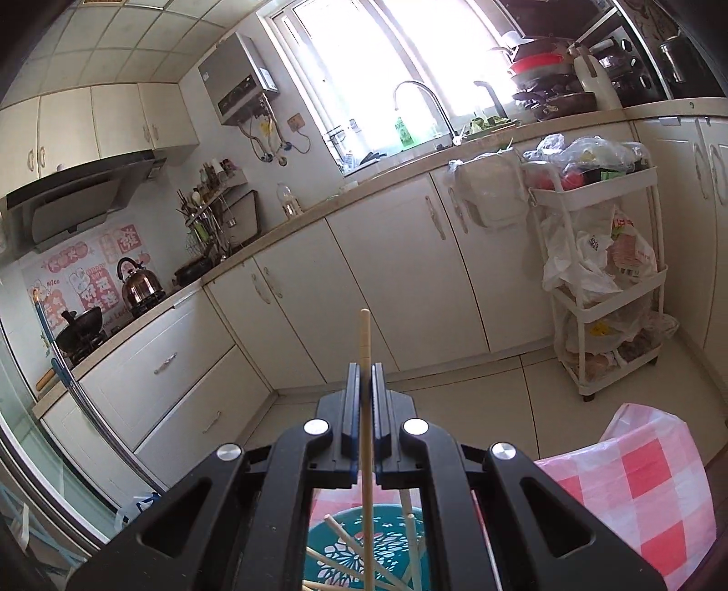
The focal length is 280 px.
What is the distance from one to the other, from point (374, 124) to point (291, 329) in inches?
43.35

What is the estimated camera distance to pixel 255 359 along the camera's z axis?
135.6cm

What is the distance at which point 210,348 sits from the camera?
1.174 meters

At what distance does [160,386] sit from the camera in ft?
2.876

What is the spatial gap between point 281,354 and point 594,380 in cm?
127.0

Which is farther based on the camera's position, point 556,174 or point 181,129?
point 181,129

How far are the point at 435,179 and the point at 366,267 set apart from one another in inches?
14.76

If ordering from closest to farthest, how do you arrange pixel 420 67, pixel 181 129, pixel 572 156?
pixel 572 156 < pixel 420 67 < pixel 181 129

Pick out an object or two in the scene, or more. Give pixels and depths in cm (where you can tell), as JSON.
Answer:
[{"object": "teal holder", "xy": [387, 543], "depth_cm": 13.6}, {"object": "chopstick", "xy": [365, 336]}]

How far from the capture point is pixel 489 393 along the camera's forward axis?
88.7cm

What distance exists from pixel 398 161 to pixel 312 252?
0.674 meters

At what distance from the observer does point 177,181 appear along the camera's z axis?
4.933 ft

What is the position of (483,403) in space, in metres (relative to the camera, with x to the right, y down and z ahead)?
(0.408, 0.344, 0.866)

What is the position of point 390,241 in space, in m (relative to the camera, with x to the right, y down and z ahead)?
(0.079, -0.203, 0.881)

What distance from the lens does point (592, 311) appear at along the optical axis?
0.514 m

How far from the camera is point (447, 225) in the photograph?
802 mm

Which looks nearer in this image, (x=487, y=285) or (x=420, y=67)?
(x=487, y=285)

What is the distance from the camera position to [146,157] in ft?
3.208
